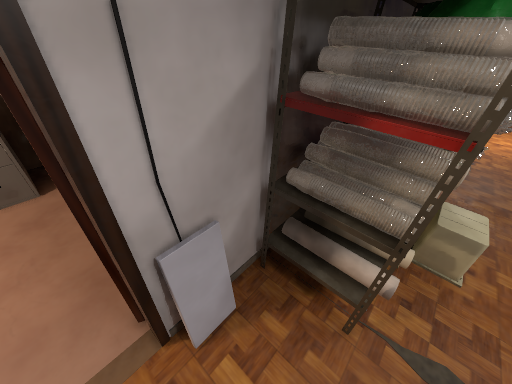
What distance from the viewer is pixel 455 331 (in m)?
1.207

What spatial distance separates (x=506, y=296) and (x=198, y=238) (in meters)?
1.973

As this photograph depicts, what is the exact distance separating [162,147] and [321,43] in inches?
35.33

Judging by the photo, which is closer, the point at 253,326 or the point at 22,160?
the point at 253,326

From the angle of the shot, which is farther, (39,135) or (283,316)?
(283,316)

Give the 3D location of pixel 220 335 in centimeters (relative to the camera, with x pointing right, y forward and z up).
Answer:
(-18.6, 113.4, -75.1)

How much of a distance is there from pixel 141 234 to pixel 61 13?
1.846 feet

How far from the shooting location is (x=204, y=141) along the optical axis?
2.443ft

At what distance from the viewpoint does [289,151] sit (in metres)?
1.232

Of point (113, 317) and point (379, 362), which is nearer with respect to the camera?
point (379, 362)

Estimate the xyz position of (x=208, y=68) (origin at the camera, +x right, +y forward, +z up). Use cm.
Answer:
(-14.0, 64.0, 36.5)

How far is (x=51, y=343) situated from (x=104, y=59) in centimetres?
138.2

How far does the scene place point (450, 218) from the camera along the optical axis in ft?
4.730

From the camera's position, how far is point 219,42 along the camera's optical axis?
63.2 cm

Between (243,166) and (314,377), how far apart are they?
3.400ft

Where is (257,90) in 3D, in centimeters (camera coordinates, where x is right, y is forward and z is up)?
(0.6, 83.2, 39.0)

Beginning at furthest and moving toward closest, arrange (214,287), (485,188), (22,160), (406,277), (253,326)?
(485,188)
(22,160)
(406,277)
(253,326)
(214,287)

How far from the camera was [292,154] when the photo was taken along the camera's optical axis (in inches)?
50.19

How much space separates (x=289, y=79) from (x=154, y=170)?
695 millimetres

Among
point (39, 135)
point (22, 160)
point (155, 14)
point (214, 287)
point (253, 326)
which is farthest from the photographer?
point (22, 160)

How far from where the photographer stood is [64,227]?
5.499 feet

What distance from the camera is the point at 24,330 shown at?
110.9 centimetres

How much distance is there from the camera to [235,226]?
113.7 cm
